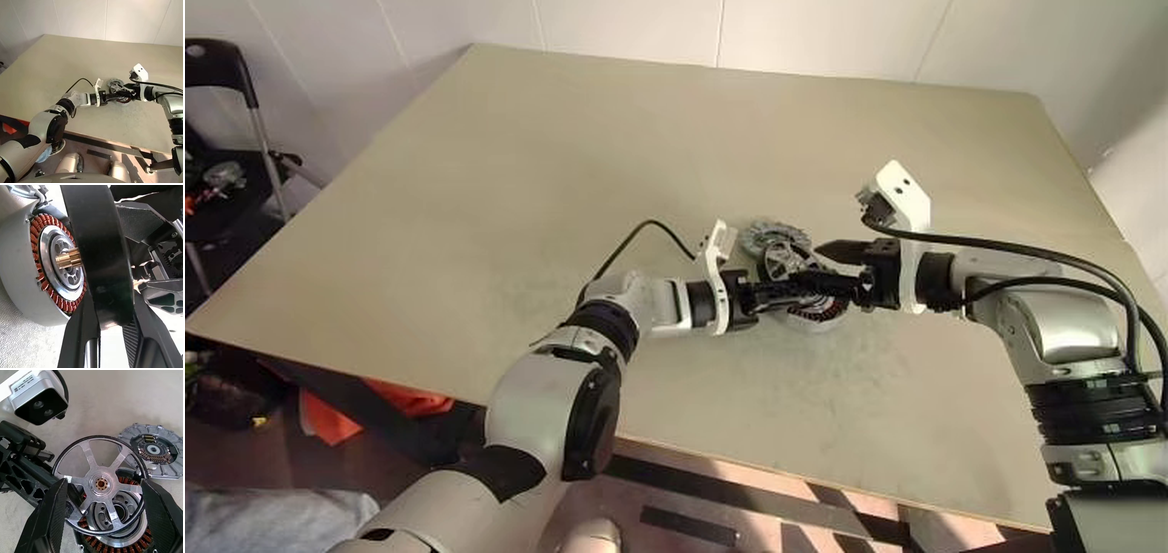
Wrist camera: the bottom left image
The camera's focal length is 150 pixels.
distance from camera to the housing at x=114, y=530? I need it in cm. 11.8 centimeters.
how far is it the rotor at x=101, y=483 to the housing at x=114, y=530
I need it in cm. 3.9 centimeters.
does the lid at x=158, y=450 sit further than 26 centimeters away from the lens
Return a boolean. False
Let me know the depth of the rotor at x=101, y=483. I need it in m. 0.119 meters.
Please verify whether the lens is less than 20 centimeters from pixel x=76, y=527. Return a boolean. True
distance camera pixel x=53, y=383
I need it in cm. 10.8 centimeters.
